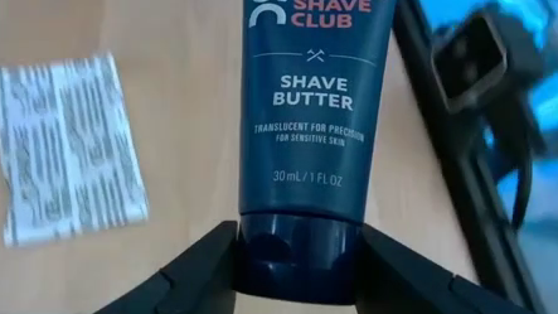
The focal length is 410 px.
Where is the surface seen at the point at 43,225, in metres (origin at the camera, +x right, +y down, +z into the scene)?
(-0.096, 0.028, 0.158)

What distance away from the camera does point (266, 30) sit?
10.1cm

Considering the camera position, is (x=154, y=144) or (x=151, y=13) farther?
(x=151, y=13)

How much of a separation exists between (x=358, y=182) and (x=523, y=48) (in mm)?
171

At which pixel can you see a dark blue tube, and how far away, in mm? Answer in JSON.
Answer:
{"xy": [316, 76], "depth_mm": 98}

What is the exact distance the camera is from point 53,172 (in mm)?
171

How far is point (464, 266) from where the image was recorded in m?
0.207

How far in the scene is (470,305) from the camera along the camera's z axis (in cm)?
6.5

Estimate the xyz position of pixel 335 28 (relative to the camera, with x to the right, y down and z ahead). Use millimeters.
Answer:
(13, -31, 100)

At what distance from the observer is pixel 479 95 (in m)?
0.223

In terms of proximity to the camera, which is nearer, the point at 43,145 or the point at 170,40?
the point at 43,145

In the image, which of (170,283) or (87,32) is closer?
(170,283)

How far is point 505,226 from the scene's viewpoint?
0.725 feet

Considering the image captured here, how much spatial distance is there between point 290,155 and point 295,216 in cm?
1.4

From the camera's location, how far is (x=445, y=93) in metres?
0.242

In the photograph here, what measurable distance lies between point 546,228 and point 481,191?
0.199ft

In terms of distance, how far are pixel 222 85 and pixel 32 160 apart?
100mm

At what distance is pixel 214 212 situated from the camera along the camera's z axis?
7.20 inches
